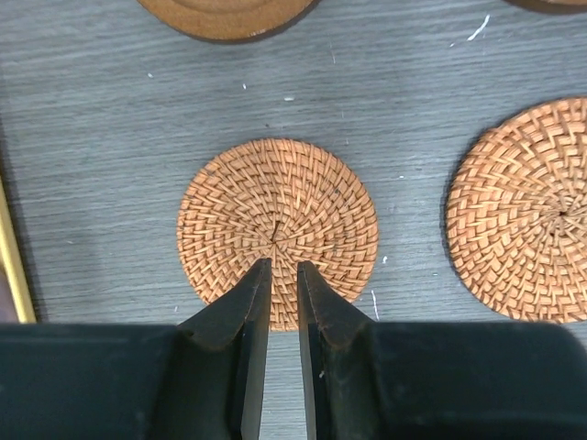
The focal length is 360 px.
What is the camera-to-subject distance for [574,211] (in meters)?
0.16

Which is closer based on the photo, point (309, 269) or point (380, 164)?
point (309, 269)

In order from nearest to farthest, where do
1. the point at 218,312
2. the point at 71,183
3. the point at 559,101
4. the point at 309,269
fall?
1. the point at 218,312
2. the point at 309,269
3. the point at 559,101
4. the point at 71,183

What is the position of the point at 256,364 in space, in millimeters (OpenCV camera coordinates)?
(-8, 33, 84)

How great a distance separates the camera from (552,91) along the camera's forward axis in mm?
159

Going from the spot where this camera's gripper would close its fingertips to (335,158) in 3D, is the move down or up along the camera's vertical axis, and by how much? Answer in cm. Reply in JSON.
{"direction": "up", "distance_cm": 4.8}

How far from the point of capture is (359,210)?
0.557 feet

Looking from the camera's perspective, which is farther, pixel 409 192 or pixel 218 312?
pixel 409 192

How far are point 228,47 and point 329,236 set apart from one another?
9.9 centimetres

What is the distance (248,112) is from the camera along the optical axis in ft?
0.56

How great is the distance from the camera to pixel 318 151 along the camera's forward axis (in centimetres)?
16.5

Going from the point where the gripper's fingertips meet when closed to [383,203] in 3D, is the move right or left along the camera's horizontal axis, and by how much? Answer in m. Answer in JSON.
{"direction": "right", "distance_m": 0.048}

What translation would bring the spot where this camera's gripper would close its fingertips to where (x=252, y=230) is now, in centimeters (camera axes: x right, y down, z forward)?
(-1.5, -1.5, 2.7)

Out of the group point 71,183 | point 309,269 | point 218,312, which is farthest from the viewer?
point 71,183

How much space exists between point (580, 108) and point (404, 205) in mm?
84

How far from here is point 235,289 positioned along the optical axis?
0.352 ft

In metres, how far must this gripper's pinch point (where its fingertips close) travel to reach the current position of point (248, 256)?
0.04

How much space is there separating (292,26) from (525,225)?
0.463 feet

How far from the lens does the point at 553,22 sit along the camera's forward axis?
15.3cm

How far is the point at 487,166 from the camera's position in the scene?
0.16 metres

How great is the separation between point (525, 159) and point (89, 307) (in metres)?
0.23

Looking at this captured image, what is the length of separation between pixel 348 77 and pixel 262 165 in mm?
56

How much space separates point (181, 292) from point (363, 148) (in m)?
0.12

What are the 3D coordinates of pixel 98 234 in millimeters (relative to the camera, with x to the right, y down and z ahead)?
(-100, 5, 188)

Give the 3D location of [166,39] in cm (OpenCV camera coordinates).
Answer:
(-5.7, -8.5, 16.5)

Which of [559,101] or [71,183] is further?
[71,183]

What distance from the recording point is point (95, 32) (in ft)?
0.55
